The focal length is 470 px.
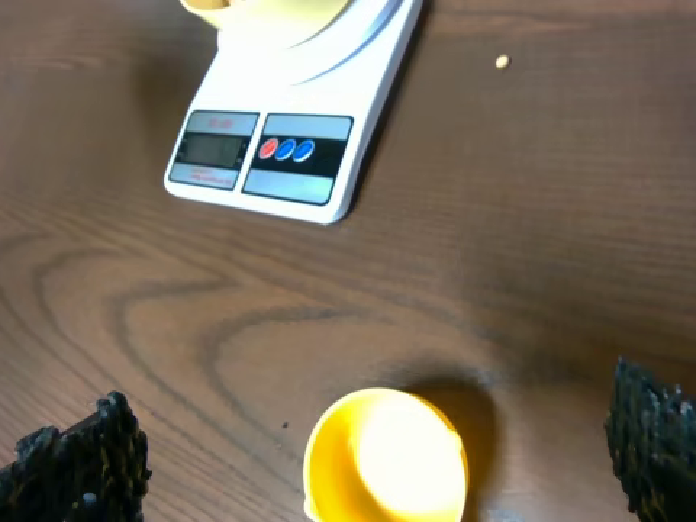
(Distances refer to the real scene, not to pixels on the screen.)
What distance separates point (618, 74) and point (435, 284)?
0.138 meters

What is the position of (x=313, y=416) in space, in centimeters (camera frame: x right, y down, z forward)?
(-1.7, 7.7, 23.3)

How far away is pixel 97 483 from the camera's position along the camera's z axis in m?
0.083

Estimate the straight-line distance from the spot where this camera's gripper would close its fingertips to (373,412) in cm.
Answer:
10.2

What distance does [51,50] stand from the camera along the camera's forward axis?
559mm

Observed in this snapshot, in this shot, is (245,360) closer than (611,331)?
No

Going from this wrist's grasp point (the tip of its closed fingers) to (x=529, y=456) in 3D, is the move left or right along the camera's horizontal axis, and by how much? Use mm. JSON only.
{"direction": "right", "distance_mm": 71}

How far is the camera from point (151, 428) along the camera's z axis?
0.908 ft

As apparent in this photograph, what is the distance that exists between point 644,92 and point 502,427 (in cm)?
16.9

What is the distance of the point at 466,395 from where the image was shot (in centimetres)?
20.4

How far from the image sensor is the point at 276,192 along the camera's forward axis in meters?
0.281

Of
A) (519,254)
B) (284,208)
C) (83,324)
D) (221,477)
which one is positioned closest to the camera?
(519,254)

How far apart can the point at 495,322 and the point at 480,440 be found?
5.1 centimetres

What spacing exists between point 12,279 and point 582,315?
43.9 centimetres

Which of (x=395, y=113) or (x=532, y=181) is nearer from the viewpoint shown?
(x=532, y=181)

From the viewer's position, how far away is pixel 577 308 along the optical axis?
0.197 meters

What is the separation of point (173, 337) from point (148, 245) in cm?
8.1

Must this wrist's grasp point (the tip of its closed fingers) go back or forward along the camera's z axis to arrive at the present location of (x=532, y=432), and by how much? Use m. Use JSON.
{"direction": "forward", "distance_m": 0.092}

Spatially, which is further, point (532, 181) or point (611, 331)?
point (532, 181)

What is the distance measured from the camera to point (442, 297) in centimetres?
22.6

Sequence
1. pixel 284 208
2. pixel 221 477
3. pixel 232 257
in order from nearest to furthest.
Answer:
pixel 221 477 < pixel 284 208 < pixel 232 257

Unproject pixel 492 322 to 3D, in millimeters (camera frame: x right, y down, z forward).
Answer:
(65, 28, 211)

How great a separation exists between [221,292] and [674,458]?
0.254m

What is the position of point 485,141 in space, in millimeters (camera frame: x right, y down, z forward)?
(73, -63, 247)

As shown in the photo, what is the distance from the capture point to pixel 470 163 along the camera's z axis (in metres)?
0.246

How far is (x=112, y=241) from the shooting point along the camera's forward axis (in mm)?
362

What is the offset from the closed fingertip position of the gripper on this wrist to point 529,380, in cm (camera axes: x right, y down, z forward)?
(7.4, 1.6, 10.0)
